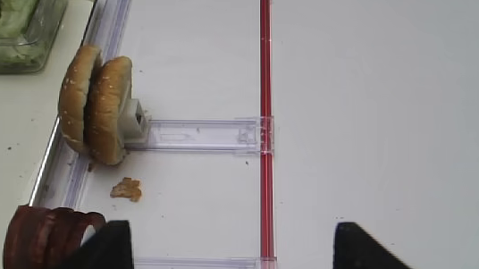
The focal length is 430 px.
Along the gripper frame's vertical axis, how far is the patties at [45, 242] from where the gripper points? Down by 8.3cm.
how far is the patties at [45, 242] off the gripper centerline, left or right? Left by 11.2cm.
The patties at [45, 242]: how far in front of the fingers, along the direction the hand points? 12.3cm.
